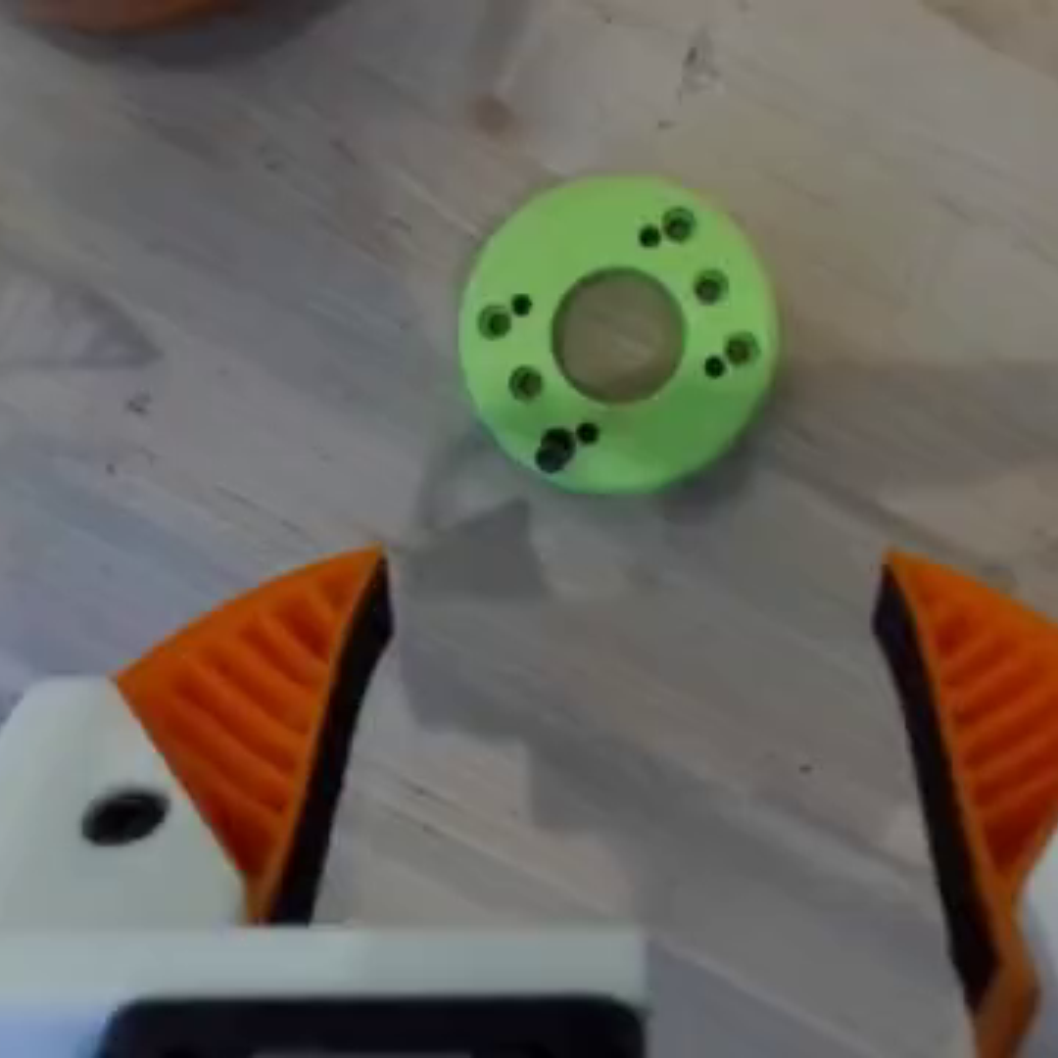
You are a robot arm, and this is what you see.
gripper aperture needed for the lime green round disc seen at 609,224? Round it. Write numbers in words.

Nine centimetres

